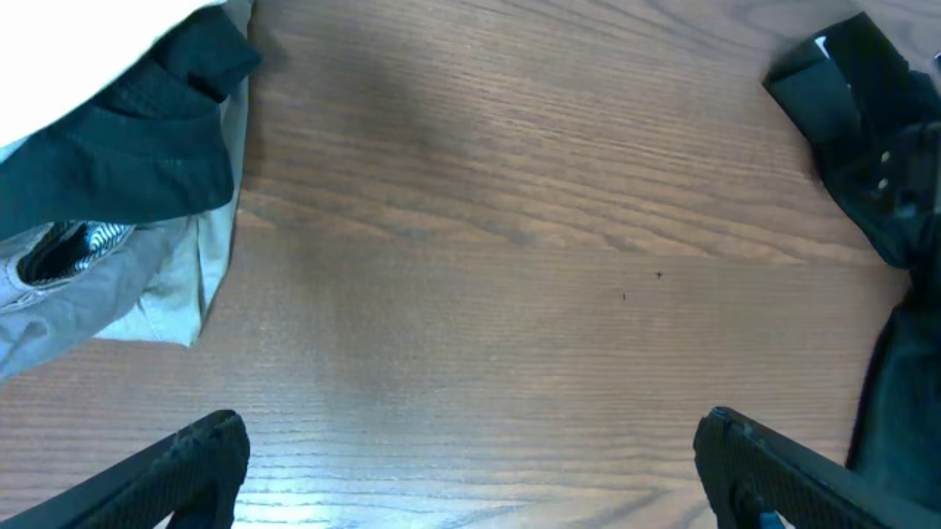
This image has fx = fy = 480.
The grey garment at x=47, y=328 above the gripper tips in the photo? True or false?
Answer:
true
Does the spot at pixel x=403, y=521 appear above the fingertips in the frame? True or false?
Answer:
false
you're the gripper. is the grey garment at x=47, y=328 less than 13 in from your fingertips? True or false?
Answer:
true
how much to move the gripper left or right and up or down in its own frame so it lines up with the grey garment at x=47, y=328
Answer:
left: 7.4 in, down: 1.8 in
